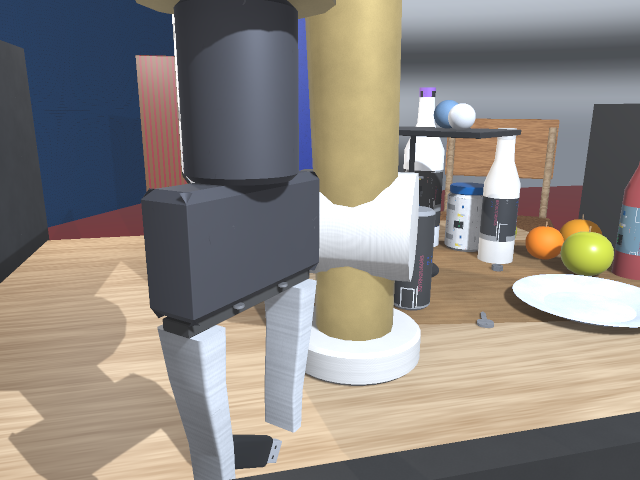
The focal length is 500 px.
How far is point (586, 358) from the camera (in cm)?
54.3
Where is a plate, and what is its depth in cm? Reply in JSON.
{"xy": [582, 298], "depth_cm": 70.5}
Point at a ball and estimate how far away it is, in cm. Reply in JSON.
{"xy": [461, 117], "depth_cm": 66.8}
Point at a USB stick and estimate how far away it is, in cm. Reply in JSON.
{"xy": [255, 450], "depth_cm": 26.1}
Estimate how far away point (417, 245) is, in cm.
64.3
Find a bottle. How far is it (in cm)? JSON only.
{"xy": [500, 205], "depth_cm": 85.1}
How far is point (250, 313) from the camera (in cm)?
65.8
